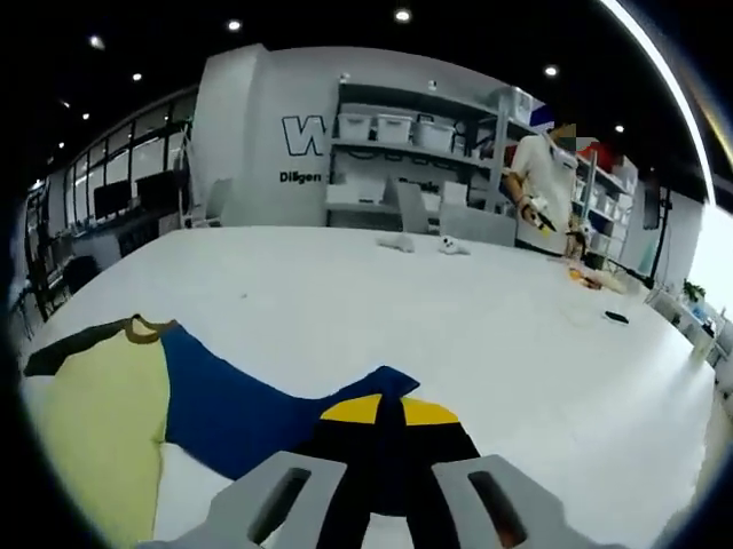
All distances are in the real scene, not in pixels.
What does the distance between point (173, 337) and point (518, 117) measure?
293.1 cm

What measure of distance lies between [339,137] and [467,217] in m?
1.389

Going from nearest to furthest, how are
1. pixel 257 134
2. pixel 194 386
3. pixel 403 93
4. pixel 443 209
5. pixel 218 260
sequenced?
1. pixel 194 386
2. pixel 218 260
3. pixel 443 209
4. pixel 403 93
5. pixel 257 134

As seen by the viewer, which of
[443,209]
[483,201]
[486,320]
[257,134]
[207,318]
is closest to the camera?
[207,318]

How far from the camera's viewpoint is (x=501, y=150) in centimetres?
175.8

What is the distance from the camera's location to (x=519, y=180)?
1085mm

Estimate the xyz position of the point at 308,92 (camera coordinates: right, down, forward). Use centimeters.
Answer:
(-74.7, -205.8, 187.0)

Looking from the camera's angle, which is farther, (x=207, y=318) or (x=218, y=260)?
(x=218, y=260)

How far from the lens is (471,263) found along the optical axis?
74.6 cm

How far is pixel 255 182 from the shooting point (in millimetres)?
2231

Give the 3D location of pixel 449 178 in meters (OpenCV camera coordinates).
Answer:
(0.784, -1.208, 2.456)

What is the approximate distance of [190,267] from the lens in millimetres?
515

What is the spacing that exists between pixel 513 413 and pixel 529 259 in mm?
898

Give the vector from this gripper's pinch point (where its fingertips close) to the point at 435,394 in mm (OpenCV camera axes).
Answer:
(58, 77, 146)

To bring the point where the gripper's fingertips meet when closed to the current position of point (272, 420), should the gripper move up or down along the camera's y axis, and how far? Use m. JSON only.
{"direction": "down", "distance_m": 0.085}

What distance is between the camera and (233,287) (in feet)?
1.471

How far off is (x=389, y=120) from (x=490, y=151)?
1.396 metres

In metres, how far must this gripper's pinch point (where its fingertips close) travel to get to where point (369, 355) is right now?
0.207

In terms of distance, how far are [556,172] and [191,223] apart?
3109 mm

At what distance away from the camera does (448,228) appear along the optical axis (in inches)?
42.34

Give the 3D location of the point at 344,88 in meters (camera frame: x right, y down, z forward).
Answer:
(-0.300, -1.687, 1.540)

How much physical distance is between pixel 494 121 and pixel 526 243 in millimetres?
1744

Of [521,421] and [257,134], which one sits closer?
[521,421]

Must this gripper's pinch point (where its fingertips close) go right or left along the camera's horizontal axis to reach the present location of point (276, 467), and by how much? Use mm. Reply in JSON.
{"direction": "left", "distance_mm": 40}

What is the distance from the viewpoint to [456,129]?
2210mm

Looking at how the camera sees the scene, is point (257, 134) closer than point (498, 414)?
No

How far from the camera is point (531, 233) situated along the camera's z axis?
1091 mm
